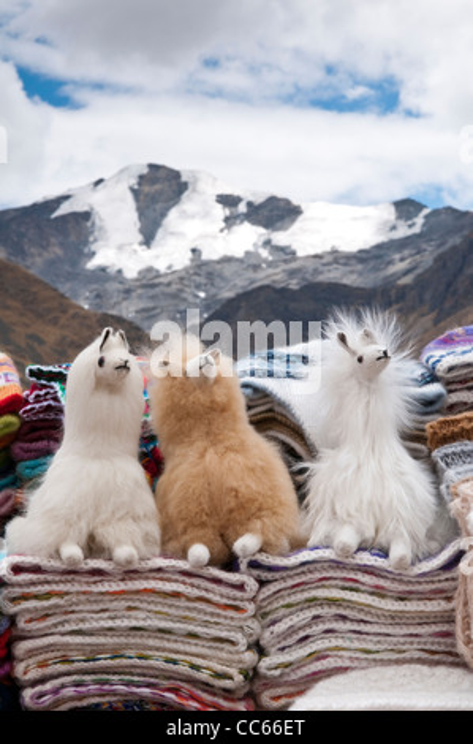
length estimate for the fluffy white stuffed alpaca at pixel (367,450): 28.3 cm.
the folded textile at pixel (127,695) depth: 111.6 cm.
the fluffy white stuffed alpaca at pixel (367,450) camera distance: 120.4 cm.
